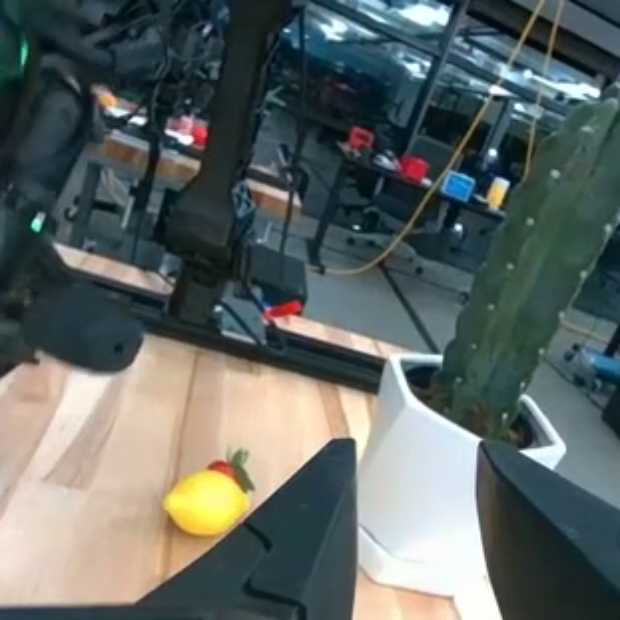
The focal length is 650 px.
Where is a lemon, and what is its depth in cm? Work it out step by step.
Location: (208, 501)
Endpoints: (181, 528), (231, 479)
Size in the image = √((231 − 181)² + (528 − 479)²) = 70 px
Physical size ≈ 4.5 cm
Distance from the camera = focal length × physical size ÷ size in the image = 650 × 4.5 ÷ 70 = 41.8 cm
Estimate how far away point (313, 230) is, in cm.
462.1
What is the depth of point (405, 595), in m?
0.472
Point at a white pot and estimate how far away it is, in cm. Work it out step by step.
Location: (417, 475)
Endpoints: (416, 355), (423, 590)
Size in the image = √((423 − 416)² + (590 − 355)²) = 235 px
Physical size ≈ 17.5 cm
Distance from the camera = focal length × physical size ÷ size in the image = 650 × 17.5 ÷ 235 = 48.4 cm
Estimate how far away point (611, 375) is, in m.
4.258
